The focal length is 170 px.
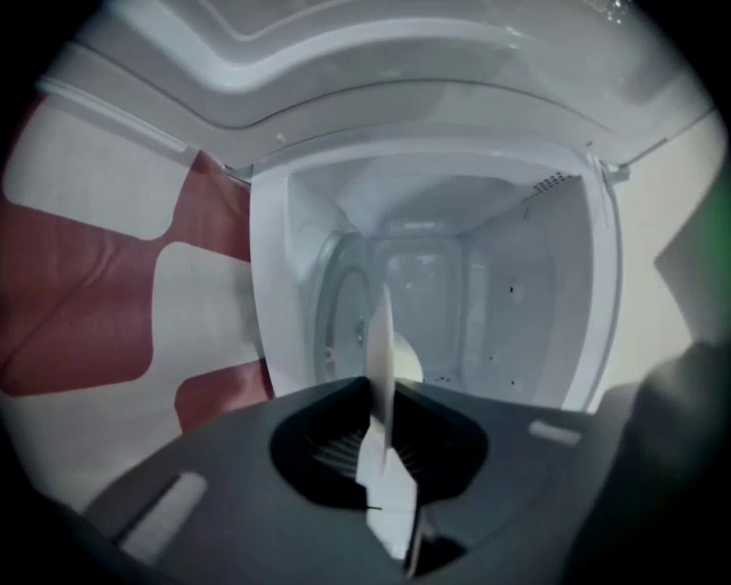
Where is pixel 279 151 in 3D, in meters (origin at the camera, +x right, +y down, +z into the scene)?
(-0.046, -0.074, 0.069)

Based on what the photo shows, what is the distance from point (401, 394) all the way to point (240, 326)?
0.115 metres

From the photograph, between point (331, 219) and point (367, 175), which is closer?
point (367, 175)

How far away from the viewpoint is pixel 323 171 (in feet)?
0.290

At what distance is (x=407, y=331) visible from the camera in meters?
0.351

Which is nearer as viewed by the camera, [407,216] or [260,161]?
[260,161]

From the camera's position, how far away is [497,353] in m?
0.206

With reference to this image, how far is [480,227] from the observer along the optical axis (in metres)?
0.226

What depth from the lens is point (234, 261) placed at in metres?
0.102

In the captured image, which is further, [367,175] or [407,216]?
[407,216]

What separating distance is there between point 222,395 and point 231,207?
12.8 centimetres

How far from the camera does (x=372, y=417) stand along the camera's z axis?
9.6 cm

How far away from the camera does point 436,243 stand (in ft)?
1.024

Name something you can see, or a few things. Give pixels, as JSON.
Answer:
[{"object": "dish", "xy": [383, 366]}]

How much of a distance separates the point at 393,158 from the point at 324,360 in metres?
0.146

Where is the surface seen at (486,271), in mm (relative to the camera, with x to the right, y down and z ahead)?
(182, -32, 235)

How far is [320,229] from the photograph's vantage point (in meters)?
0.124

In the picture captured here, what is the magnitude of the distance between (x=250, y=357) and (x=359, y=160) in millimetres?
151
